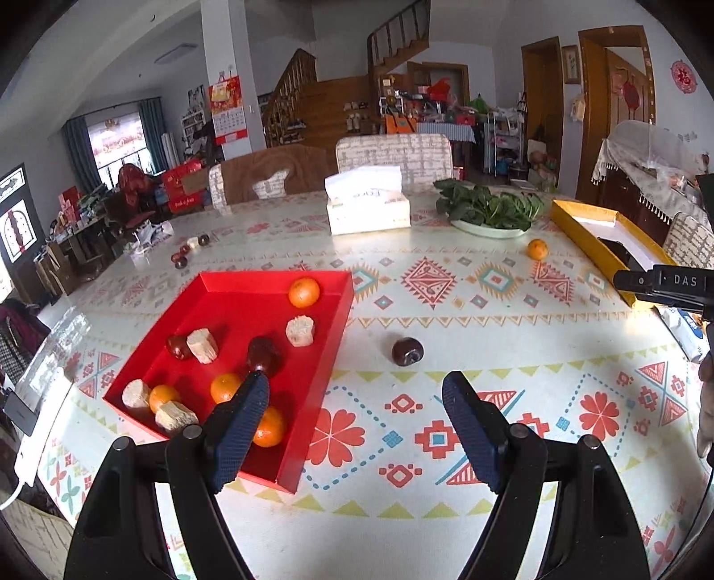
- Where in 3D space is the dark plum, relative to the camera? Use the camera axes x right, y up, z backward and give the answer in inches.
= (1.8, -1.8, -9.2)
